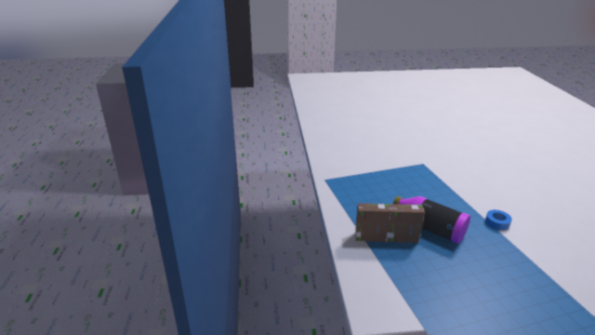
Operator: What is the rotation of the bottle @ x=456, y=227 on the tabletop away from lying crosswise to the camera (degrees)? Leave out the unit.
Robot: 39
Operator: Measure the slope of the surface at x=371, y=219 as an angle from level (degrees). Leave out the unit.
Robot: 90
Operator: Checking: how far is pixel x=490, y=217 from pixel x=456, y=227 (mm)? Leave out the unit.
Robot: 144
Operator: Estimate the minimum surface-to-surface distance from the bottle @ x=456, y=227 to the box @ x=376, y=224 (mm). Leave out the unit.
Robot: 8
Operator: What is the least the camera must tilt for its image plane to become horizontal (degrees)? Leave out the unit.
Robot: 60
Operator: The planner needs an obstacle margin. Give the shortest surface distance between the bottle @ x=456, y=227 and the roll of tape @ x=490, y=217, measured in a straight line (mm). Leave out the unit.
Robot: 71
